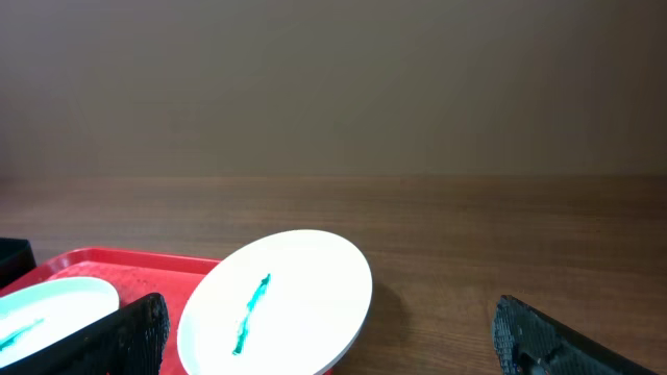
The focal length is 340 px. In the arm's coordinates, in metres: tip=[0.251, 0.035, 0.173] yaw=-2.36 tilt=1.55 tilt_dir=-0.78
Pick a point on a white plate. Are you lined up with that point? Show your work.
White plate: pixel (276, 302)
Going straight down, the gripper lands: below the image
Offset right in the image ≈ -0.070 m
Offset up in the image ≈ 0.181 m
Image right, in the arm's axes = (cos(yaw), sin(yaw)) = (cos(-2.36), sin(-2.36)) = (-0.710, -0.704)
Image up, in the arm's axes = (-sin(yaw), cos(yaw)) = (0.704, -0.710)
Move = offset right × image right + offset up × image up = -0.070 × (-0.710, -0.704) + 0.181 × (0.704, -0.710) = (0.177, -0.079) m
New position = tip + move = (0.251, 0.035) + (0.177, -0.079) = (0.428, -0.044) m
Length of the move = √(0.177² + (-0.079)²) = 0.194 m
Lined up (within 0.02 m)? 0.194 ≥ 0.02, so no
